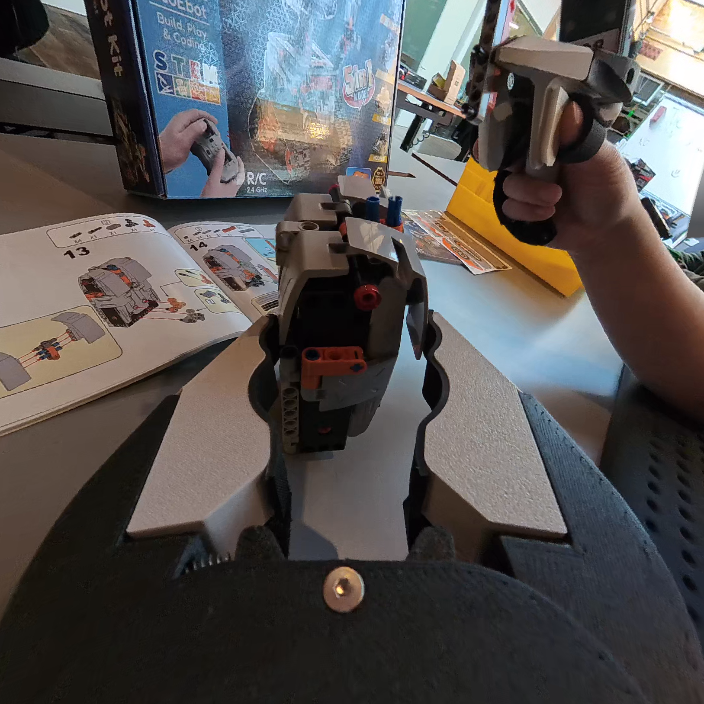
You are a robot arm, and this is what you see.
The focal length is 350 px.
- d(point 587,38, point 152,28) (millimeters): 303
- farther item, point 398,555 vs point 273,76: point 273,76
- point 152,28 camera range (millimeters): 220
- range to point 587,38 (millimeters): 252
